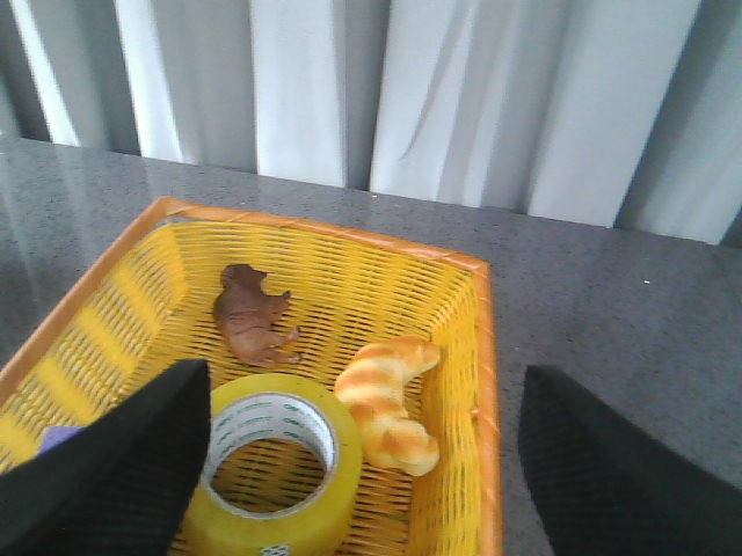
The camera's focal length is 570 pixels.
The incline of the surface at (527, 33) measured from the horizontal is 90 degrees.
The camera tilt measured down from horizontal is 42 degrees.
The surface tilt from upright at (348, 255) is 24 degrees.
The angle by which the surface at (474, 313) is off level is 60 degrees.
